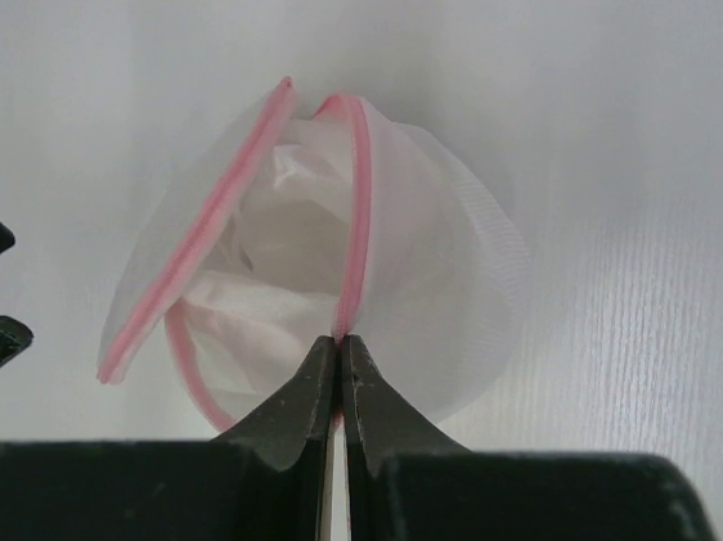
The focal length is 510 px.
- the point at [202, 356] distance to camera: 18.6cm
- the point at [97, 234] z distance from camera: 34.3cm
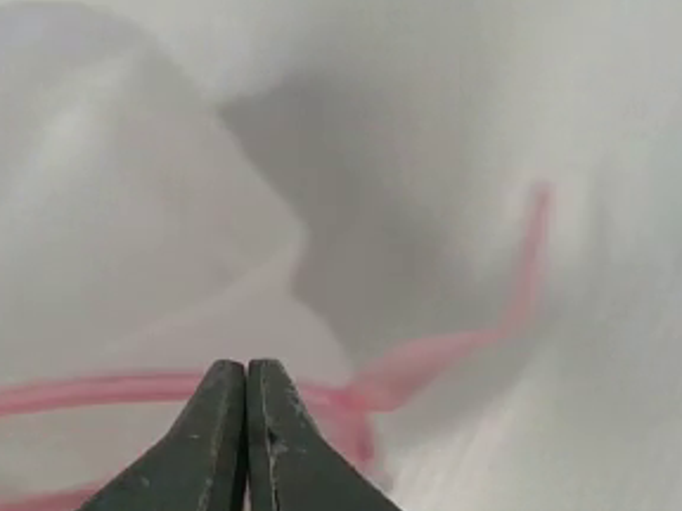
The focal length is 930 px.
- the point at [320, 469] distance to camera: 9.9cm
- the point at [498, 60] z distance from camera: 27.0cm
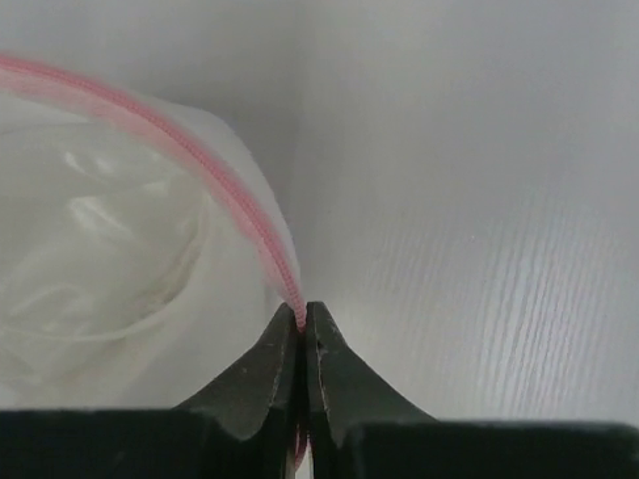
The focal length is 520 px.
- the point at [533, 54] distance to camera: 23.5cm
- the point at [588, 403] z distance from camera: 24.4cm
